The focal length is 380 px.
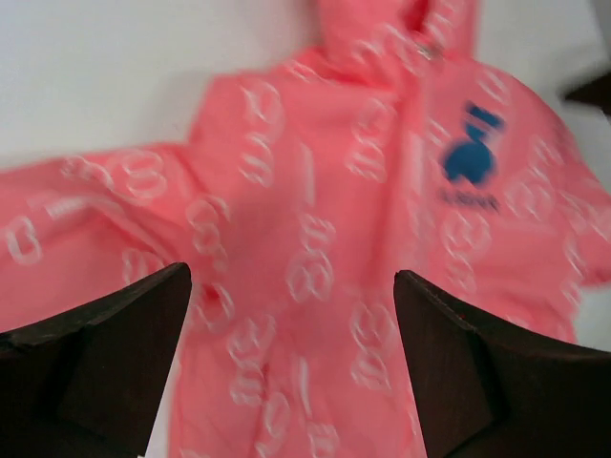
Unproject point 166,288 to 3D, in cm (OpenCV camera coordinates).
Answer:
(-4.7, 1.9, 12.6)

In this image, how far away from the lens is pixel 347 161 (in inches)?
11.69

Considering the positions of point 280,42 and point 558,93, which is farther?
point 558,93

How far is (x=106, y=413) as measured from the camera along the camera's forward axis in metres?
0.09

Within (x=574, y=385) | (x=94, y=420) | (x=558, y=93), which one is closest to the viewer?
(x=574, y=385)

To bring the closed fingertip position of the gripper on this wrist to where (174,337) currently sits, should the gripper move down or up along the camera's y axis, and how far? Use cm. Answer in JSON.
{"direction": "down", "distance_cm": 2.1}

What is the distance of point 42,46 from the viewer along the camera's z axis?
27.5 centimetres

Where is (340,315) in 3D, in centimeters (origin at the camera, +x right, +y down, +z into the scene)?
(2.7, 6.5, 29.5)

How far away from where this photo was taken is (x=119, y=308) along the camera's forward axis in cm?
9.7

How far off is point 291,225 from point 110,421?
19.9 centimetres

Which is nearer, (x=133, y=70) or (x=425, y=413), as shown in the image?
(x=425, y=413)

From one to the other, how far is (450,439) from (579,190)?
0.35m

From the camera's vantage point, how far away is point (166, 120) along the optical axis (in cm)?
30.2

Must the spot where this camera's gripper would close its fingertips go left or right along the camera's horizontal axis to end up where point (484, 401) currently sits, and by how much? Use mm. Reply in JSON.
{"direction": "right", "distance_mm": 42}

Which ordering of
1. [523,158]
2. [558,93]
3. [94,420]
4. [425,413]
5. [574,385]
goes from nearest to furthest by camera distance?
[574,385], [94,420], [425,413], [523,158], [558,93]

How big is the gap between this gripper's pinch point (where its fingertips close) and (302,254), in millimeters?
136

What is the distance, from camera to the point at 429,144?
0.993 feet

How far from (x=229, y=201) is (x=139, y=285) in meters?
0.14

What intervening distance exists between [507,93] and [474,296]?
7.40 inches

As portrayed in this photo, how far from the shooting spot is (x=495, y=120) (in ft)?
1.10

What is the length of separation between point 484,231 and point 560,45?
0.35m

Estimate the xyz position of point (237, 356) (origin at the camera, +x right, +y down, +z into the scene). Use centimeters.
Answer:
(-4.6, 8.3, 25.1)

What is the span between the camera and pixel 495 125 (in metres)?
0.34

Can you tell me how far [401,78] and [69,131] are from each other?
252 millimetres

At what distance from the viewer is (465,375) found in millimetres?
83

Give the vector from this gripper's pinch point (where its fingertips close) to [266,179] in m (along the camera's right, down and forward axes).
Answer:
(-0.022, -0.054, 0.120)
